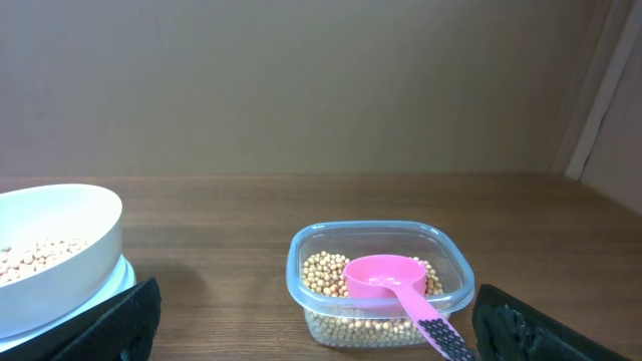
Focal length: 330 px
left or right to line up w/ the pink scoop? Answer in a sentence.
The pink scoop lies to the gripper's right.

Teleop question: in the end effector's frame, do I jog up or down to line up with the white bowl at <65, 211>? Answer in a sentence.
Move down.

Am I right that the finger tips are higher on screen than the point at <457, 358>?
Yes.

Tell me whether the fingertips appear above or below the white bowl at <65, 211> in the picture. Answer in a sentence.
In the picture, the fingertips are below the white bowl at <65, 211>.

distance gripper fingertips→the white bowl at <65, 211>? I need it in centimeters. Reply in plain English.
Distance from the fingertips to the white bowl at <65, 211>: 37.1 centimetres.

